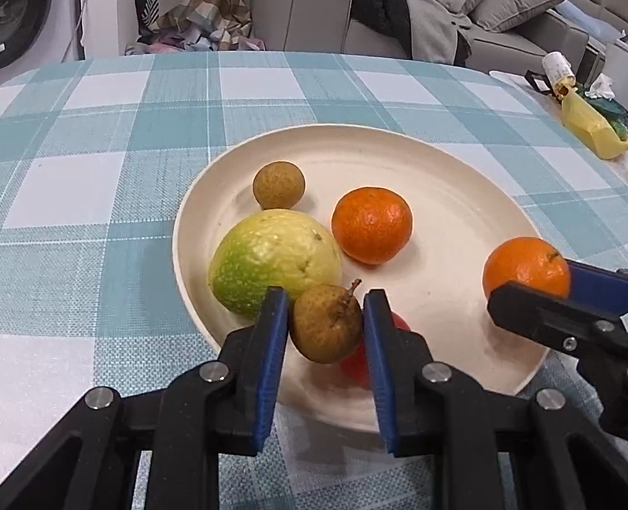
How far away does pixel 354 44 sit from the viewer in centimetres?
97.5

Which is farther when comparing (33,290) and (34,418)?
(33,290)

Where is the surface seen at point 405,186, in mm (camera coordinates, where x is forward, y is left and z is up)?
(241, -60, 44)

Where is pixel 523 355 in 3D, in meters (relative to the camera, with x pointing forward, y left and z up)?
(0.150, -0.094, -0.049)

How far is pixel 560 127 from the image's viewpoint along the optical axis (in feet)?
1.275

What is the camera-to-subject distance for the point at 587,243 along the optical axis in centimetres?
23.9

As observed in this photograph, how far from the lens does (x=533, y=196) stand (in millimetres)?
270

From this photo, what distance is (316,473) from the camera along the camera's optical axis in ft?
0.419

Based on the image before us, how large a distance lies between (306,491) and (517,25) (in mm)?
1707

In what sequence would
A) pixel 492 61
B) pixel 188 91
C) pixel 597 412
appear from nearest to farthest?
pixel 597 412 < pixel 188 91 < pixel 492 61

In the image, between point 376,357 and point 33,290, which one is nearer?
point 376,357

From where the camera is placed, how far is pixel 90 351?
0.143 metres

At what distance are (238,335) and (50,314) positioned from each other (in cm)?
11.5

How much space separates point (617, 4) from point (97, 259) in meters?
3.207

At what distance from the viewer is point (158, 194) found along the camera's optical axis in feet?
0.702

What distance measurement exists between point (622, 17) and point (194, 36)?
2.942 m

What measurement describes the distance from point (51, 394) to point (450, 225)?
23.2 centimetres

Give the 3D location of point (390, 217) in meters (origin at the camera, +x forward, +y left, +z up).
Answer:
(0.172, -0.035, 0.017)

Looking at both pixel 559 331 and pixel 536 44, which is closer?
pixel 559 331

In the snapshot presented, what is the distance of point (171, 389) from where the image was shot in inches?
3.03

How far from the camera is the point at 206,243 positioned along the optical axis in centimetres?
18.0

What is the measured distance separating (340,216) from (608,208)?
0.282m

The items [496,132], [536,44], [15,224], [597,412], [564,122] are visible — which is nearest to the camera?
[597,412]
